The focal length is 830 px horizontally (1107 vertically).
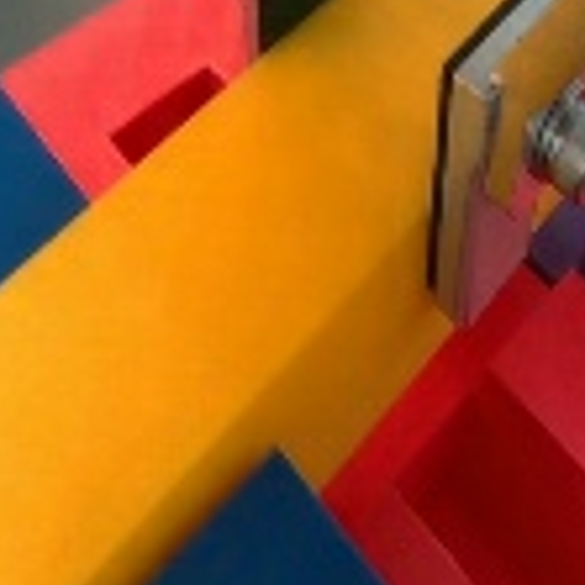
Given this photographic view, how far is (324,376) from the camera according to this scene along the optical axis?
120mm

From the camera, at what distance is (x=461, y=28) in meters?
0.141

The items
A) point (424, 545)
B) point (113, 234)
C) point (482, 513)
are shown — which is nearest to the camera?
point (113, 234)

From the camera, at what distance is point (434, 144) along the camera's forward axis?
0.127 metres

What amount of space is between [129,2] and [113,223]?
13.9 cm

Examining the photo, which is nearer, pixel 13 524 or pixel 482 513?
pixel 13 524

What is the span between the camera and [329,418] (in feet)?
0.424

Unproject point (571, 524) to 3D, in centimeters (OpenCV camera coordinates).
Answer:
(6.6, 4.1, 18.9)

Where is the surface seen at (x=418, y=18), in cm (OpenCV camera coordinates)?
(2.2, -3.5, 14.3)

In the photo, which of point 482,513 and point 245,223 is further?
point 482,513

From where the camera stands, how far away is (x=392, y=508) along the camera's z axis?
17.1cm

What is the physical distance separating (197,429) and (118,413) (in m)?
0.010

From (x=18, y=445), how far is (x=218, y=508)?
0.087 ft

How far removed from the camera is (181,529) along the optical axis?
4.22 inches

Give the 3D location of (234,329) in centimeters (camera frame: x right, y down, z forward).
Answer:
(-0.8, 0.4, 11.1)

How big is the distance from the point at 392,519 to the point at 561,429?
43mm

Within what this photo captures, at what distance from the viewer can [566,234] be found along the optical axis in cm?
22.2

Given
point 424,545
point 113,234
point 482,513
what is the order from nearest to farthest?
point 113,234
point 424,545
point 482,513

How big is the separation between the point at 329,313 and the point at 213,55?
137 millimetres

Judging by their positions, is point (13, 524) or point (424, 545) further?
point (424, 545)

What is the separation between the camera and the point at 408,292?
130 mm

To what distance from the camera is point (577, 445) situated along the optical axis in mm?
180
